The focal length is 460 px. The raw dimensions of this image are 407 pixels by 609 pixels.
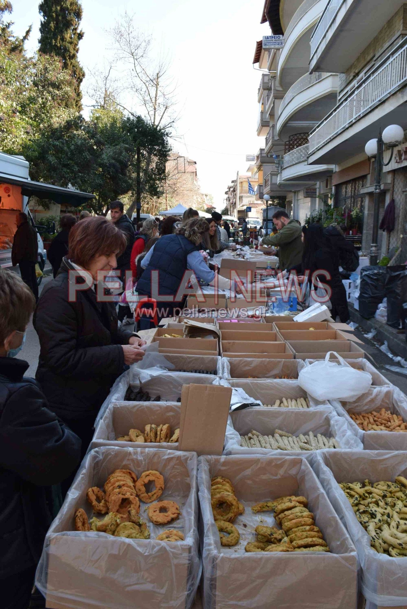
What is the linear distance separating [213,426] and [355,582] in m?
0.92

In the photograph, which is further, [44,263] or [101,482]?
[44,263]

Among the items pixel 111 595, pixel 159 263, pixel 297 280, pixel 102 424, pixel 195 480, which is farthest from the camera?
pixel 297 280

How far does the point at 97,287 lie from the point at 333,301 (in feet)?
18.1

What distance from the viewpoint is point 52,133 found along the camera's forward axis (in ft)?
70.0

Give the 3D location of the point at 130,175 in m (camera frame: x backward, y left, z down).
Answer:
(-25.28, 4.04, -7.11)

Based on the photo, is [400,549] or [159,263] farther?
[159,263]

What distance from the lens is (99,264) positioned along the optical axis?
251 cm

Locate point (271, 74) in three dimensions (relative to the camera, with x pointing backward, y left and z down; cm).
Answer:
(-4162, -619, -2090)

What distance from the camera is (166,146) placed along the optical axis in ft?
87.7

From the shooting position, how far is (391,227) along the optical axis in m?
13.1

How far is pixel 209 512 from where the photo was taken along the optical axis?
76.7 inches

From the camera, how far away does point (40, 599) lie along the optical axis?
198 cm

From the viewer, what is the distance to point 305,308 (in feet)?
23.6

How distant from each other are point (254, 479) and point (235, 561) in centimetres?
73

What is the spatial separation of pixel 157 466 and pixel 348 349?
103 inches

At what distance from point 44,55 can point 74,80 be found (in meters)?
1.78

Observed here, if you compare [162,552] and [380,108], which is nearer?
[162,552]

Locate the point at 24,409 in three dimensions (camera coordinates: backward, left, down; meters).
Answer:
(-1.48, 0.58, 0.34)

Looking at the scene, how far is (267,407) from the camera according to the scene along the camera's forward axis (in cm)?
304

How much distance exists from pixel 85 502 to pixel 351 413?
2.03 meters

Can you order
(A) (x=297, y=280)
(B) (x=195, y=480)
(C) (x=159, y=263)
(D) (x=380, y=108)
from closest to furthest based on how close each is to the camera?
(B) (x=195, y=480), (C) (x=159, y=263), (A) (x=297, y=280), (D) (x=380, y=108)

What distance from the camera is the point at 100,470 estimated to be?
2.33 meters
